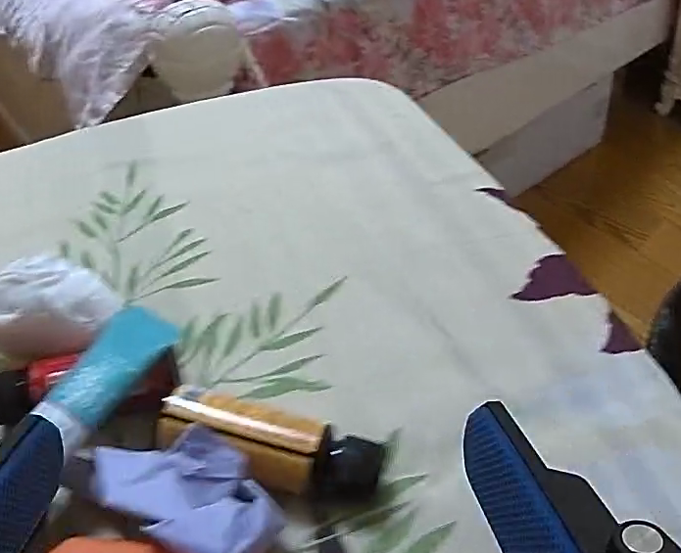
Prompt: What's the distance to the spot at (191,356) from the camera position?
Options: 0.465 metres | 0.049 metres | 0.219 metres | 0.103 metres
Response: 0.219 metres

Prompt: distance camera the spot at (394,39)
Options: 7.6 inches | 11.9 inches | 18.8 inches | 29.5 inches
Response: 29.5 inches

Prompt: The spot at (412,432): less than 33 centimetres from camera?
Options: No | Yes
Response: Yes

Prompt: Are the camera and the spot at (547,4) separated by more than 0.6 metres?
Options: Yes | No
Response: Yes

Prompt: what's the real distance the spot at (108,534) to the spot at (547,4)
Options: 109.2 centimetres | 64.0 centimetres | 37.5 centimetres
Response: 109.2 centimetres

